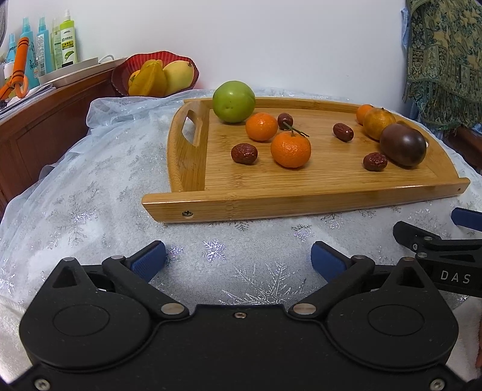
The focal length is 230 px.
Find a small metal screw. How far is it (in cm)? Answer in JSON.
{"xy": [187, 213], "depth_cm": 16.0}
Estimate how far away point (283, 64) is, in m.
0.60
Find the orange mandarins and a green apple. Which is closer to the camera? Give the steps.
Orange mandarins: at (291, 149), depth ~ 20.2 cm
Green apple: at (233, 101), depth ~ 27.1 cm
Depths: 20.2 < 27.1
Closer to the camera: orange mandarins
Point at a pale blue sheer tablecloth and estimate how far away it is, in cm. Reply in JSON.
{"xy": [90, 192], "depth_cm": 20.6}
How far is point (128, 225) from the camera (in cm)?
17.0
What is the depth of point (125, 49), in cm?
53.9
